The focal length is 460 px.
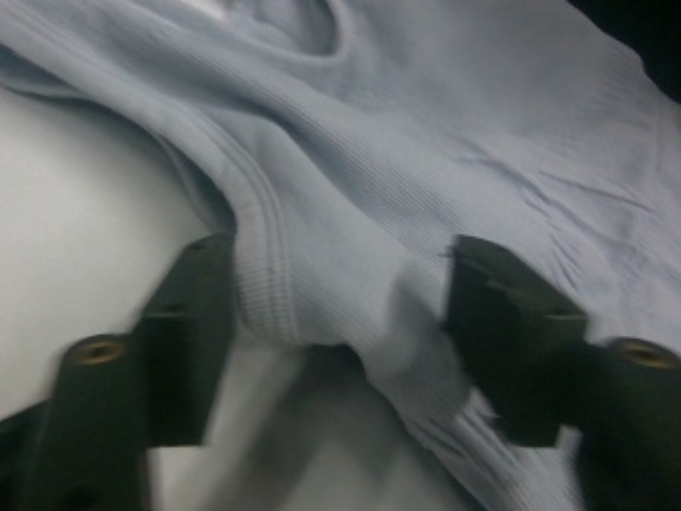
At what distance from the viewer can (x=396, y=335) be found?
10.3 centimetres

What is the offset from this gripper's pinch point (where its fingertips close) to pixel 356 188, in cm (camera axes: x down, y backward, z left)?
(-2.9, -3.8, -0.5)

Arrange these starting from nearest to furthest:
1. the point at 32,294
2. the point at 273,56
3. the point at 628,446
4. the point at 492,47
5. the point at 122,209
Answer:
the point at 628,446 < the point at 32,294 < the point at 122,209 < the point at 273,56 < the point at 492,47

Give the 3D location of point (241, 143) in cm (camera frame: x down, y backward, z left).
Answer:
(-3.0, -12.3, 2.7)

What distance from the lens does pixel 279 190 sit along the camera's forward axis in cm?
11.3

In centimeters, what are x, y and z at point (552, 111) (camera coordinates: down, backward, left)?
(-6.7, -22.5, -9.8)

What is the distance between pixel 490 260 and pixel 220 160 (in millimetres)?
72

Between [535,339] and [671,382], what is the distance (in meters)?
0.018

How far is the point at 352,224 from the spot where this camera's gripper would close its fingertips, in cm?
1.6

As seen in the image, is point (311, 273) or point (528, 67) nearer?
point (311, 273)

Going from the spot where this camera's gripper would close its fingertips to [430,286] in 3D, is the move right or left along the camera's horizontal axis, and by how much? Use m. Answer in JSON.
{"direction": "right", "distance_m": 0.023}

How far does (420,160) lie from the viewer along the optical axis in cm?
16.5

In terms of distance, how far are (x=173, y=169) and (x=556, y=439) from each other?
148 mm

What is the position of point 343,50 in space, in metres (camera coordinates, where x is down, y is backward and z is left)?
(-0.085, -0.193, -0.001)

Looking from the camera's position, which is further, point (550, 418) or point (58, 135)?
point (58, 135)

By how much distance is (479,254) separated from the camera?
95 mm

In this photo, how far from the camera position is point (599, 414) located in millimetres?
69

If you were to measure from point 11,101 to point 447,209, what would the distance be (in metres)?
0.164

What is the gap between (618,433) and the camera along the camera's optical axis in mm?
63

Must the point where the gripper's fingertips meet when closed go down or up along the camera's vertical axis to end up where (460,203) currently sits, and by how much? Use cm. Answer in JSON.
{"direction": "up", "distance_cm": 2.6}

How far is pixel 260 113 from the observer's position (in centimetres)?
15.3

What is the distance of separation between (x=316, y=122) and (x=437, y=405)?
0.300 ft

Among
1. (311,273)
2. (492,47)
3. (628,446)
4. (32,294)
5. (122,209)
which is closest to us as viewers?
(628,446)

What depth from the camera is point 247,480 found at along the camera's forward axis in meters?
0.117

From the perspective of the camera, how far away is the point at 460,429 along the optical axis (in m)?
0.100

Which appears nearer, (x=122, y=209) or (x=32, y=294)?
(x=32, y=294)

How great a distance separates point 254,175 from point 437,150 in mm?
91
